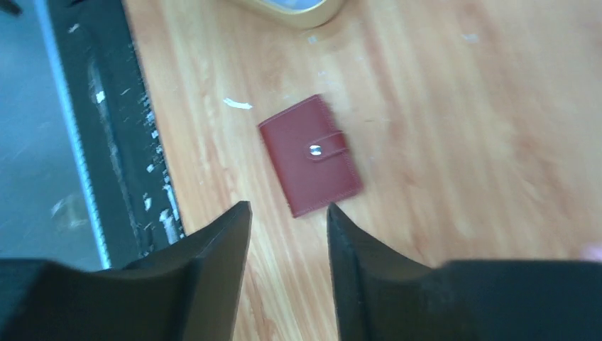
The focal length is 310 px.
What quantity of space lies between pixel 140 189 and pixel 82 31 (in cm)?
22.8

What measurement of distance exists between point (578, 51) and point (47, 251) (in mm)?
647

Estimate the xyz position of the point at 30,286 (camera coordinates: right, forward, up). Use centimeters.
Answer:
(-2.9, 3.3, -1.3)

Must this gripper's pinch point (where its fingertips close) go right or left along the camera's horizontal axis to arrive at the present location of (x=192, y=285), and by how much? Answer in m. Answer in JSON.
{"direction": "left", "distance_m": 0.019}

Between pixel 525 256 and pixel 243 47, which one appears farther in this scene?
pixel 243 47

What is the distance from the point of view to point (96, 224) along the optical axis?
396 mm

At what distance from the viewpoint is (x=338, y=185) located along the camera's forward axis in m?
0.298

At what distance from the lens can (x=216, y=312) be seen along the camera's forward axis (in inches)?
3.59

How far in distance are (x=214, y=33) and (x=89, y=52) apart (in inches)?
7.25

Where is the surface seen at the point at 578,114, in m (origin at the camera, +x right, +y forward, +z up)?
(0.242, 0.262, 0.047)

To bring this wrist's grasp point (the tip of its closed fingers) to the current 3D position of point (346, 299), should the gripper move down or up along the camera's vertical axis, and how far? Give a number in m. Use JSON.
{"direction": "down", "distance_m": 0.017}

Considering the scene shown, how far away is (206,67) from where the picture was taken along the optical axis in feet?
1.173

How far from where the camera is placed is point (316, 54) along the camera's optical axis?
12.71 inches

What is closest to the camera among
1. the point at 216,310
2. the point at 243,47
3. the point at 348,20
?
the point at 216,310

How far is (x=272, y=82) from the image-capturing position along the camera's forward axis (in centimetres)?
33.6

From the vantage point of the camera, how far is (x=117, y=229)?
0.387 meters

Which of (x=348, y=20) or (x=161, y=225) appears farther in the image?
(x=161, y=225)

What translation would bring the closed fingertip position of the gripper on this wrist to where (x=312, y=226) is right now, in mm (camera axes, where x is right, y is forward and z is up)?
(21, 175, -42)

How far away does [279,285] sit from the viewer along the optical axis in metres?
0.334

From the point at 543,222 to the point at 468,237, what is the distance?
62 millimetres

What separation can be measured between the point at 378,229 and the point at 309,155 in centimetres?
10.1

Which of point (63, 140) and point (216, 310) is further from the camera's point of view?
point (63, 140)

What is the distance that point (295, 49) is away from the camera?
32.9 cm

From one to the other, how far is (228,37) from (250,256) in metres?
0.251

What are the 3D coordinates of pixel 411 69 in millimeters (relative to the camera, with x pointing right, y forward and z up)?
(110, 298, 97)

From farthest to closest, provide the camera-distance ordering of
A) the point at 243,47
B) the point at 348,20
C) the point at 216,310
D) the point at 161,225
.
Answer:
the point at 161,225 > the point at 243,47 > the point at 348,20 > the point at 216,310

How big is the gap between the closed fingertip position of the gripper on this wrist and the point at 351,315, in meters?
0.075
